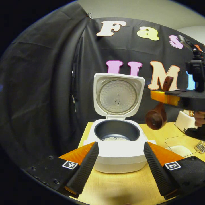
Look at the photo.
Determine whether the white rice cooker at pixel column 118, row 155 or the little rice at pixel column 115, row 139 is closer to the camera.

The white rice cooker.

Depth to the spot at pixel column 122, row 145, please.

Approx. 0.240 meters.

ok so the spot at pixel column 47, row 105 and the spot at pixel column 179, row 157, which one is further away from the camera in this shot

The spot at pixel column 47, row 105.

Range to the spot at pixel column 68, row 68?

Approx. 0.621 meters.

